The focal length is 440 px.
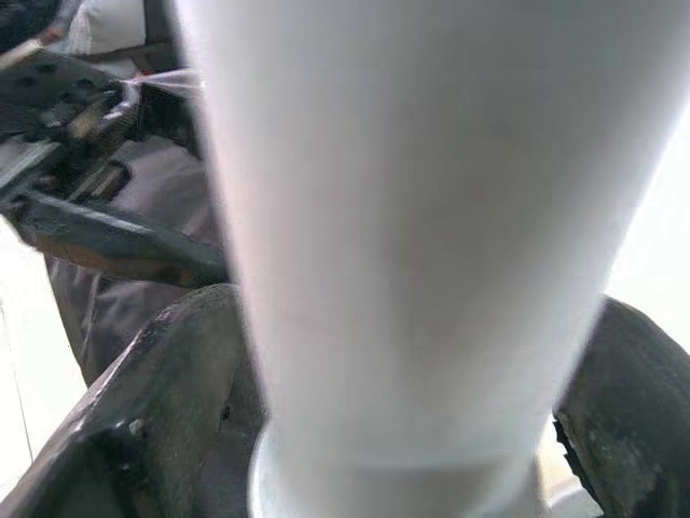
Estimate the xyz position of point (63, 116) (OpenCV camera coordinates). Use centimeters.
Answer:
(-9.0, -4.4, 13.8)

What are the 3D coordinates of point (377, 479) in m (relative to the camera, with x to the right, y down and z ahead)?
(0.005, 0.033, 0.063)

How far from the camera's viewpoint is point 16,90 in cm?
13.8

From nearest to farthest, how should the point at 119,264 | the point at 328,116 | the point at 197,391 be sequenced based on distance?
the point at 328,116
the point at 197,391
the point at 119,264

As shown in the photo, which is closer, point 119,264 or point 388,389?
point 388,389

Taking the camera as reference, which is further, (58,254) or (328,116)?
(58,254)

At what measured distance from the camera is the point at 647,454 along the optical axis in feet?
0.198

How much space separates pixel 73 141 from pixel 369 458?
134mm

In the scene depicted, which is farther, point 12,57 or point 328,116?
point 12,57

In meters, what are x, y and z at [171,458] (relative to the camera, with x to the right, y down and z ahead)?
(-0.025, 0.030, 0.063)

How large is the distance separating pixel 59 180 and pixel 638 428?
160 millimetres

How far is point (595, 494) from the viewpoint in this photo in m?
0.069

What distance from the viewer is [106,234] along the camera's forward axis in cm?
12.3

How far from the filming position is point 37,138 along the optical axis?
5.19 inches

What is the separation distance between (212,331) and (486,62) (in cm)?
5.8

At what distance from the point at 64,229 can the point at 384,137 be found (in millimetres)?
117

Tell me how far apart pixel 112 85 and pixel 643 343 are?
0.577 feet

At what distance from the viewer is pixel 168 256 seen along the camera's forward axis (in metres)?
0.120

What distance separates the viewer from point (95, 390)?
0.199ft

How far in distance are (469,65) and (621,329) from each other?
49mm

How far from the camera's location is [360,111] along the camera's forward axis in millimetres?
45

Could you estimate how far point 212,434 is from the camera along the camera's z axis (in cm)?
7.3

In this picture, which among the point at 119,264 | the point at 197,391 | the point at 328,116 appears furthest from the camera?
the point at 119,264
